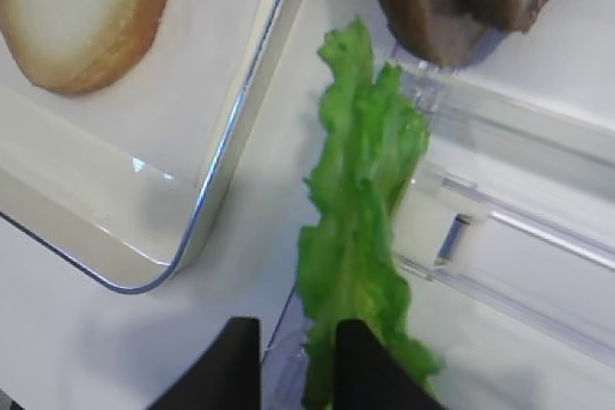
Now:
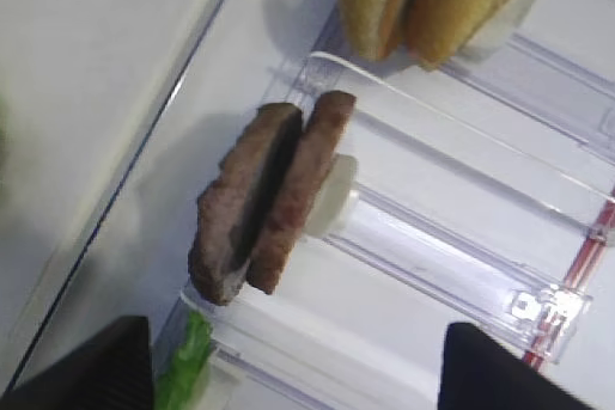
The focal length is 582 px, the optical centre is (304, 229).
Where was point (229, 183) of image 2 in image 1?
out of view
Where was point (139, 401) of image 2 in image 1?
on the gripper
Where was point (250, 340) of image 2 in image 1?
[491, 162]
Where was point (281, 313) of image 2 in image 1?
[540, 117]
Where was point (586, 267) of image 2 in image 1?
out of view
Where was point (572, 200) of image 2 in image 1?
out of view
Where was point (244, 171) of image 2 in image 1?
out of view
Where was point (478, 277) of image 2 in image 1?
out of view
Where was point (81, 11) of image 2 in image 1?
out of view
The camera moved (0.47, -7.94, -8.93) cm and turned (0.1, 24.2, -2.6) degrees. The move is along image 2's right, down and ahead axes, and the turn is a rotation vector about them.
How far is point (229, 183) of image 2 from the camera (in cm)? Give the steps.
Same point in image 1: out of view, so can't triangulate
Depth ≈ 20.5 cm
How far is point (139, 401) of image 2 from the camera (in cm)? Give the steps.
Same point in image 1: it moves with the camera, so can't triangulate
Depth ≈ 11.3 cm
